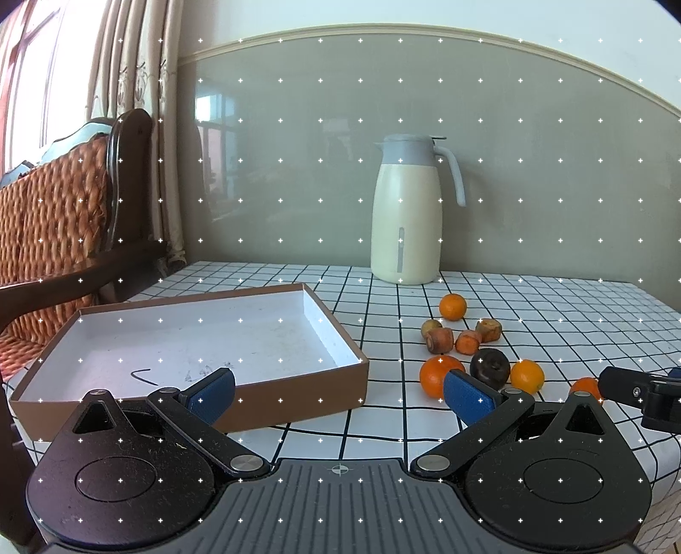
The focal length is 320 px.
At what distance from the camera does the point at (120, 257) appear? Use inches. Roughly 20.6 in
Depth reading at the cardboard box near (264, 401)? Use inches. Roughly 8.9 in
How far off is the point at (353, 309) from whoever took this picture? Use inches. Roughly 18.4 in
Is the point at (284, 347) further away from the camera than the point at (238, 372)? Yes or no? Yes
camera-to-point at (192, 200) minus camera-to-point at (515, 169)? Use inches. Roughly 5.1 in
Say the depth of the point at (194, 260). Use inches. Roughly 30.1 in
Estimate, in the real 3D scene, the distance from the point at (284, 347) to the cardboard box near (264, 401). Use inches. Roughly 5.2 in
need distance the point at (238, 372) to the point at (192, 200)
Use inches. Roughly 23.0 in
